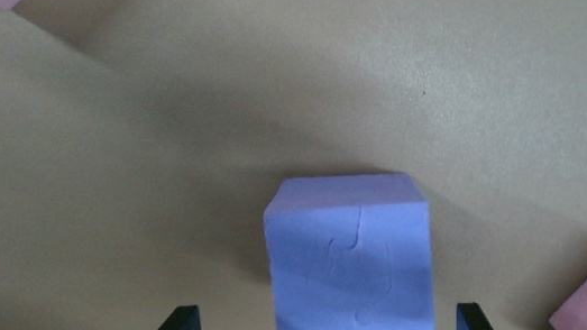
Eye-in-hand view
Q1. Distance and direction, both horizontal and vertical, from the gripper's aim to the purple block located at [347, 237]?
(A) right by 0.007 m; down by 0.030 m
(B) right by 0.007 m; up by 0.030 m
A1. B

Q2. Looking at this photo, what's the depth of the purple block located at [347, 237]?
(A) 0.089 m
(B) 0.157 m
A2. B

